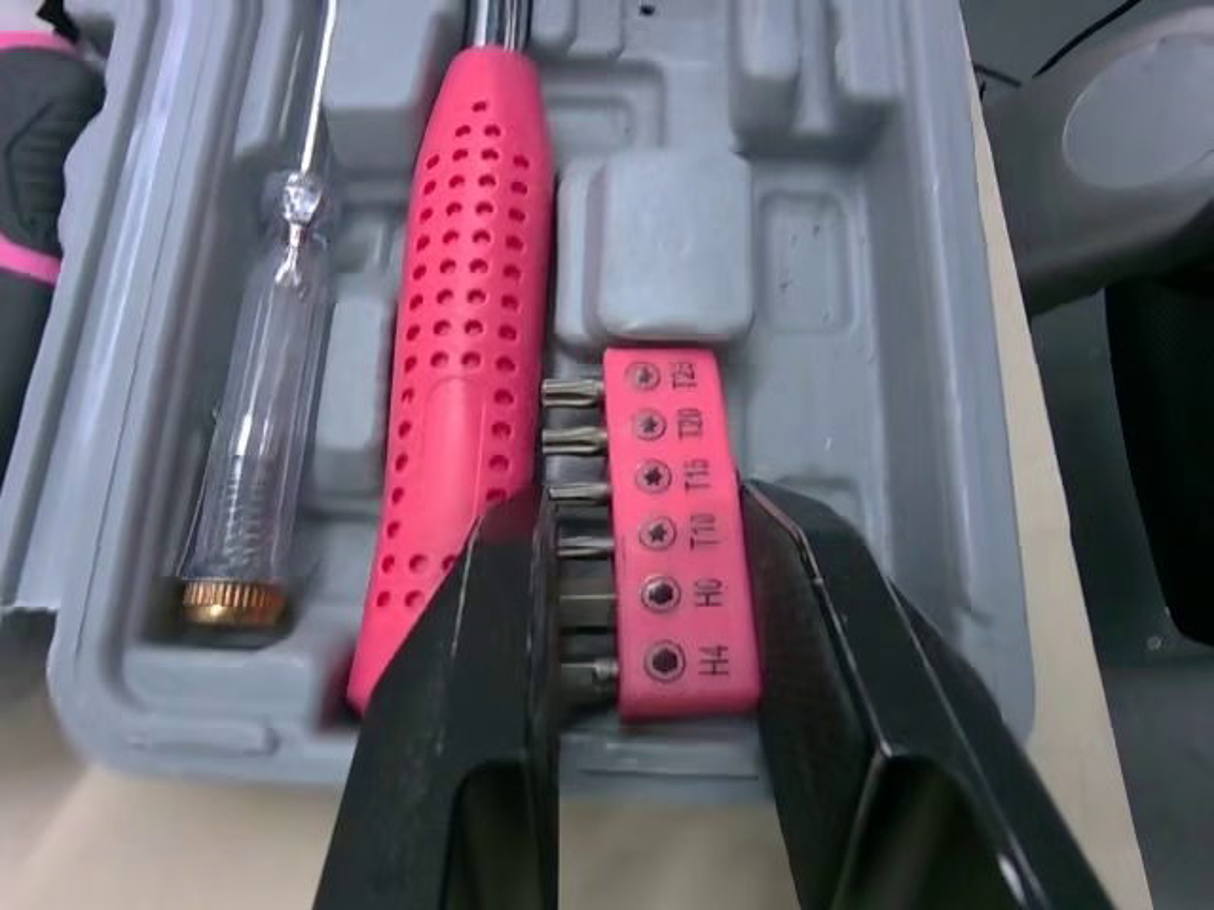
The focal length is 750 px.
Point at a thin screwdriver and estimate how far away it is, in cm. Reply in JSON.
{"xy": [475, 289], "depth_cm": 10.2}
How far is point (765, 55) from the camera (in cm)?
12.1
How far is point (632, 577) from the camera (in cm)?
8.8
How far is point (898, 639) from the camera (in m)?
0.064
